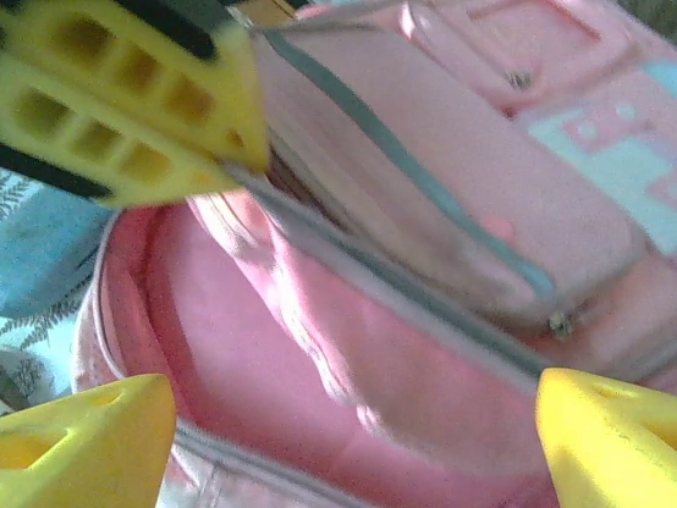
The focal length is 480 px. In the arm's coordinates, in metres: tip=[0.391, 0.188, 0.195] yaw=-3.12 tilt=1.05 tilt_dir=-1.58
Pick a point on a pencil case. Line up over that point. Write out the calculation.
Pencil case: at (29, 252)
Where the gripper would land: (345, 461)
Error right in the image ≈ -0.181 m
Error up in the image ≈ 0.119 m
Image right, in the arm's axes = (cos(yaw), sin(yaw)) = (cos(-3.12), sin(-3.12)) = (-1.000, -0.022)
Image up, in the arm's axes = (-sin(yaw), cos(yaw)) = (0.022, -1.000)
Move = error right · image right + error up · image up = -0.181 · (-1.000, -0.022) + 0.119 · (0.022, -1.000) = (0.184, -0.115) m
New position = tip + move = (0.391, 0.188) + (0.184, -0.115) = (0.575, 0.073) m
Length of the move = √(0.184² + (-0.115)²) = 0.217 m
Lined up before the move (within 0.02 m)? 0.217 ≥ 0.02, so no
